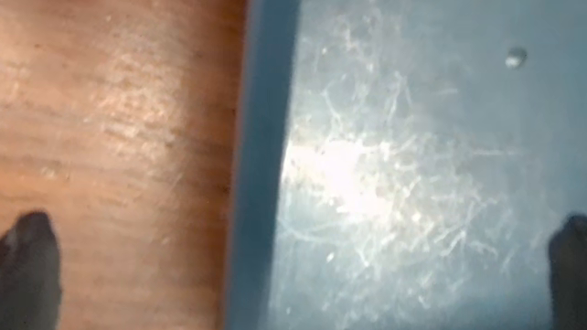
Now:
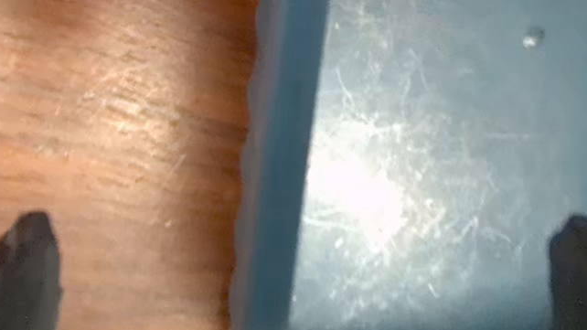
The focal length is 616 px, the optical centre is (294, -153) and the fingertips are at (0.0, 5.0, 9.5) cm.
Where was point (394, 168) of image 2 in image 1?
[383, 185]
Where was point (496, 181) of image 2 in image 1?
[483, 196]
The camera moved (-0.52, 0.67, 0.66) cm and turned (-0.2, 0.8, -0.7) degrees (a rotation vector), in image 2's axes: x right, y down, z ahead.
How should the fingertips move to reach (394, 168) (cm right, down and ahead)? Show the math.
Same point in image 1: (383, 185)
Lens distortion: small
With the camera's turn undone = (383, 185) rotated by (0.2, -0.8, 0.7) degrees = (370, 183)
Parallax in x = 370 - 394 = -24 px
Pixels from centre = 370 - 294 = 76 px
Depth = (focal length × move right - pixels from centre × move ahead) / parallax = (616 × (-0.52) - 76 × 0.66) / (-24) = (-320.32 - 50.16) / (-24) = -370.48 / (-24) = 15.4 cm
Right of the camera ≈ 2.5 cm
Down from the camera ≈ 7.5 cm
From the fingertips = (right, down, depth) - fingertips = (2.5, 7.5, 15.4) - (0.0, 5.0, 9.5) = (2.5, 2.5, 5.9) cm
Would the fingertips close on that exact spot? no
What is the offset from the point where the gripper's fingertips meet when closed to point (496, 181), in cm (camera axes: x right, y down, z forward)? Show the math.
Same point in image 1: (483, 196)
Lens distortion: small
With the camera's turn undone = (483, 196) rotated by (0.2, -0.8, 0.7) degrees = (469, 194)
Parallax in x = 469 - 496 = -27 px
Pixels from centre = 469 - 294 = 175 px
Depth = (focal length × move right - pixels from centre × move ahead) / parallax = (616 × (-0.52) - 175 × 0.66) / (-27) = (-320.32 - 115.5) / (-27) = -435.82 / (-27) = 16.1 cm
Right of the camera ≈ 5.3 cm
Down from the camera ≈ 8.2 cm
From the fingertips = (right, down, depth) - fingertips = (5.3, 8.2, 16.1) - (0.0, 5.0, 9.5) = (5.3, 3.2, 6.6) cm
Would the fingertips close on that exact spot? no
